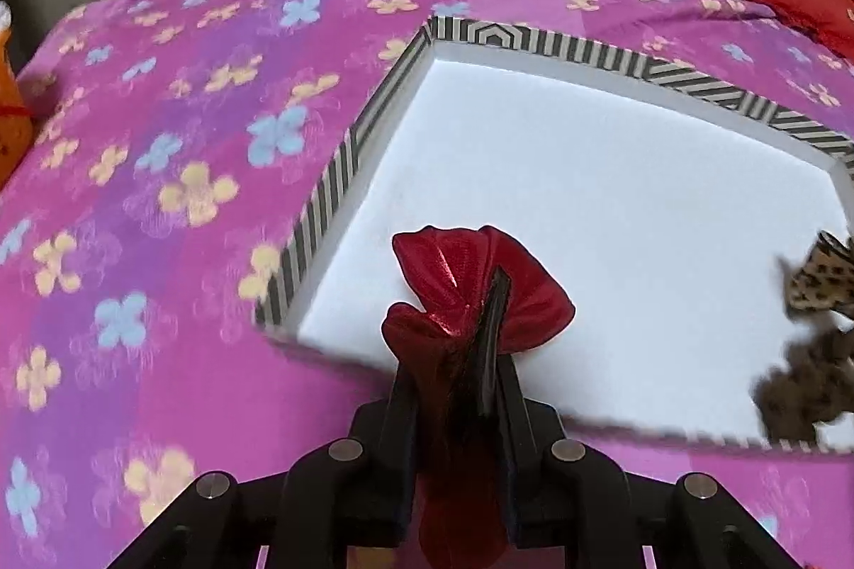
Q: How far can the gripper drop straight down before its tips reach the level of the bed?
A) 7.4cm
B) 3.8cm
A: B
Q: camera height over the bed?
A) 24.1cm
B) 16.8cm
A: B
